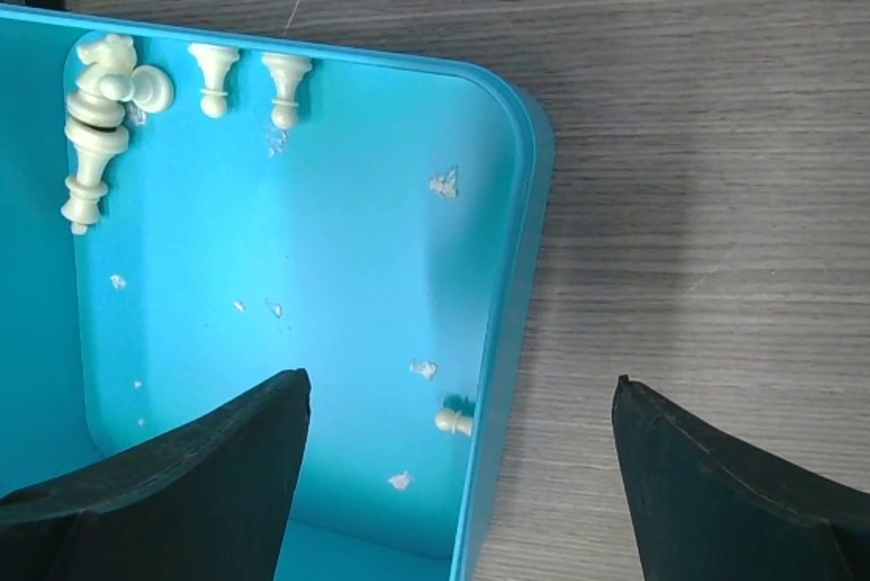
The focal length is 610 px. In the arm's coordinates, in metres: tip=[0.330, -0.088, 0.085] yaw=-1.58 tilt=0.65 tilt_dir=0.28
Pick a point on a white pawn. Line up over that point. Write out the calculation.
White pawn: at (288, 68)
Spot straight below the gripper: (467, 374)
Error right in the picture ≈ -0.069 m
Error up in the picture ≈ 0.081 m
Picture right, in the arm's axes = (cos(yaw), sin(yaw)) = (cos(-1.58), sin(-1.58)) = (-0.009, -1.000)
Picture up, in the arm's axes = (-sin(yaw), cos(yaw)) = (1.000, -0.009)
Move = error right × picture right + error up × picture up = -0.069 × (-0.009, -1.000) + 0.081 × (1.000, -0.009) = (0.082, 0.068) m
Target = tip + move = (0.330, -0.088) + (0.082, 0.068) = (0.412, -0.020) m
Distance to move = √(0.082² + 0.068²) = 0.107 m
Lined up already (within 0.02 m)? 0.107 ≥ 0.02, so no
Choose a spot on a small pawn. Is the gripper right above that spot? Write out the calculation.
Small pawn: at (146, 86)
Spot straight below the gripper: (467, 374)
Error right in the picture ≈ -0.126 m
Error up in the picture ≈ 0.078 m
Picture right, in the arm's axes = (cos(yaw), sin(yaw)) = (cos(-1.58), sin(-1.58)) = (-0.009, -1.000)
Picture up, in the arm's axes = (-sin(yaw), cos(yaw)) = (1.000, -0.009)
Move = error right × picture right + error up × picture up = -0.126 × (-0.009, -1.000) + 0.078 × (1.000, -0.009) = (0.079, 0.125) m
Target = tip + move = (0.330, -0.088) + (0.079, 0.125) = (0.409, 0.037) m
Distance to move = √(0.079² + 0.125²) = 0.148 m
Lined up (within 0.02 m)? 0.148 ≥ 0.02, so no
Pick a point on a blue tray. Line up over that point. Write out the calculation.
Blue tray: at (254, 251)
Spot straight below the gripper: (467, 374)
Error right in the picture ≈ -0.094 m
Error up in the picture ≈ 0.020 m
Picture right, in the arm's axes = (cos(yaw), sin(yaw)) = (cos(-1.58), sin(-1.58)) = (-0.009, -1.000)
Picture up, in the arm's axes = (-sin(yaw), cos(yaw)) = (1.000, -0.009)
Move = error right × picture right + error up × picture up = -0.094 × (-0.009, -1.000) + 0.020 × (1.000, -0.009) = (0.021, 0.094) m
Target = tip + move = (0.330, -0.088) + (0.021, 0.094) = (0.351, 0.006) m
Distance to move = √(0.021² + 0.094²) = 0.096 m
Lined up already (within 0.02 m)? 0.096 ≥ 0.02, so no
